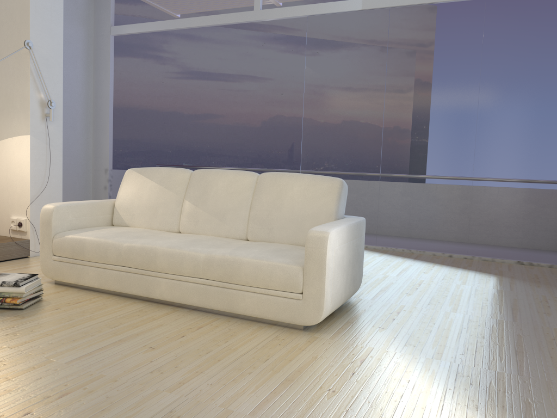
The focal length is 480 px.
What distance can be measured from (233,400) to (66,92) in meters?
6.23

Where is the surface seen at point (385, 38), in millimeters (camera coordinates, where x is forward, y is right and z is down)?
(5465, 1211, -1932)

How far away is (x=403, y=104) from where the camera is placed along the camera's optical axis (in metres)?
5.42

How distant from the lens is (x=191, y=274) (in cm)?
291

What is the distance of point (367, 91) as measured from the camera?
18.3 feet

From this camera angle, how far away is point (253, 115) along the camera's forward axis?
36.6 feet

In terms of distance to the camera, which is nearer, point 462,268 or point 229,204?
point 229,204

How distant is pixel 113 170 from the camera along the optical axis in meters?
7.33

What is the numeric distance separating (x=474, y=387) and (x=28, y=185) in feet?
12.8

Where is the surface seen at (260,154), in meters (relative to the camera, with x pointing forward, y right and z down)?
(11.30, -0.41, -1.27)

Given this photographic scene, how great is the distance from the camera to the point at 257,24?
1143cm

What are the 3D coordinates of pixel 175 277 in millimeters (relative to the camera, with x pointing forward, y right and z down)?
(2960, -629, 422)

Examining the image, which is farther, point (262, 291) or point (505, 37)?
point (505, 37)

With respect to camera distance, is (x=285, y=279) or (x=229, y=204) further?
(x=229, y=204)

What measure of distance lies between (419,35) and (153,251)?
3.93 meters

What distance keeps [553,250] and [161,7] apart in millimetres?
6831

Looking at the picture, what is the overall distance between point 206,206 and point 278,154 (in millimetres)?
8010

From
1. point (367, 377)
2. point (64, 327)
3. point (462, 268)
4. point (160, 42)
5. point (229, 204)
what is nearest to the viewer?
point (367, 377)

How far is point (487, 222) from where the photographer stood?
5.13m

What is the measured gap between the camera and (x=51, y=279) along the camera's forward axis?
11.2 ft

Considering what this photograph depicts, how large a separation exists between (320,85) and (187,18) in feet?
7.07

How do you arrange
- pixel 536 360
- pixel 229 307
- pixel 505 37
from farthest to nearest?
pixel 505 37
pixel 229 307
pixel 536 360

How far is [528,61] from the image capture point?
4884mm
